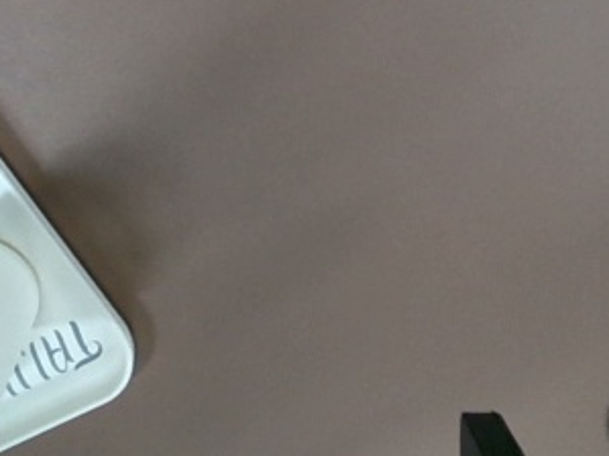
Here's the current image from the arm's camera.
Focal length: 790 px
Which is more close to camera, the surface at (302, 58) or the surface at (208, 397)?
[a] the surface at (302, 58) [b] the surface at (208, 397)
a

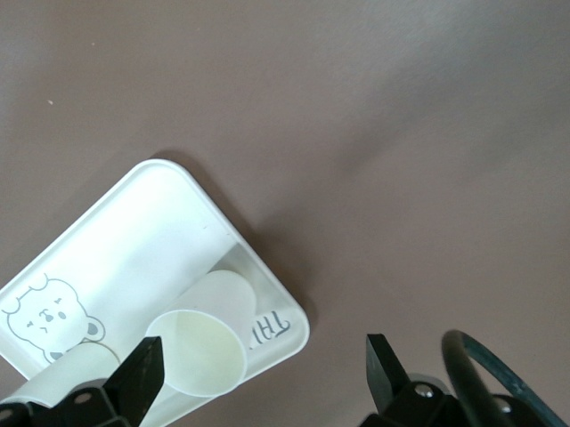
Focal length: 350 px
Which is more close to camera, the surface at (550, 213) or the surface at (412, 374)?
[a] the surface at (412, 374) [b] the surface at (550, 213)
b

